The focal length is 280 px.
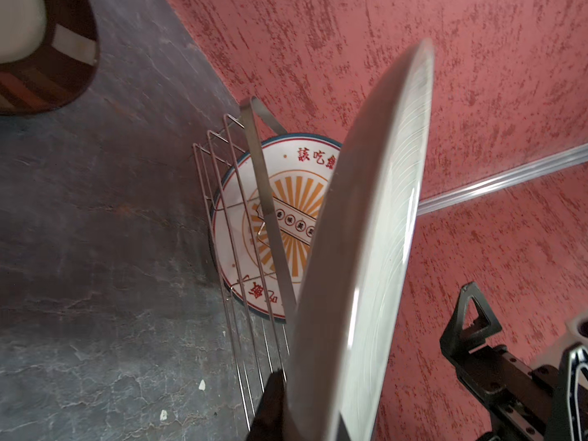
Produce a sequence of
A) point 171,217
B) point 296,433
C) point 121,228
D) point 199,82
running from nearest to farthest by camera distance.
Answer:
1. point 296,433
2. point 121,228
3. point 171,217
4. point 199,82

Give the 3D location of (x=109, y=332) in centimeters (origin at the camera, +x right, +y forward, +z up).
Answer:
(-13.5, 20.4, -7.7)

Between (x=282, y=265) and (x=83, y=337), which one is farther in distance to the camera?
(x=282, y=265)

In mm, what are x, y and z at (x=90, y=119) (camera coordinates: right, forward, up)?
(-175, 244, 81)

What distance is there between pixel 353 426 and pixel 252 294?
0.248m

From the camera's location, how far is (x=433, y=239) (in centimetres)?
90.0

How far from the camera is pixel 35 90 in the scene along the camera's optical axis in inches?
7.29

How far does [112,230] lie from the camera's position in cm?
23.0

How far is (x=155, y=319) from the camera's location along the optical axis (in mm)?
243

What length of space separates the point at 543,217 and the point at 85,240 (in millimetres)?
1054

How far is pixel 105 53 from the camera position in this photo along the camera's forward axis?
281 millimetres

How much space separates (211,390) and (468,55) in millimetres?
686

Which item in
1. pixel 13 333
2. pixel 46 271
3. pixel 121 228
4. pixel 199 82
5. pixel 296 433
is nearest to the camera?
pixel 296 433

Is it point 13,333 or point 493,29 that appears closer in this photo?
point 13,333

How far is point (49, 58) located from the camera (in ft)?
0.673

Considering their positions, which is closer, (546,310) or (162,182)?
(162,182)

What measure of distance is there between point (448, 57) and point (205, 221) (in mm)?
551

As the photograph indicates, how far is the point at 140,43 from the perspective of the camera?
0.337m

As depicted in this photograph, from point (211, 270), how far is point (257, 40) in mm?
395

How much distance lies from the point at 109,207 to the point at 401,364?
2.677 feet

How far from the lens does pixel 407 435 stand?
70.3 centimetres

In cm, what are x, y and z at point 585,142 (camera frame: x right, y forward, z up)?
(84.1, 79.4, 20.8)

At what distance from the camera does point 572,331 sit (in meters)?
0.267
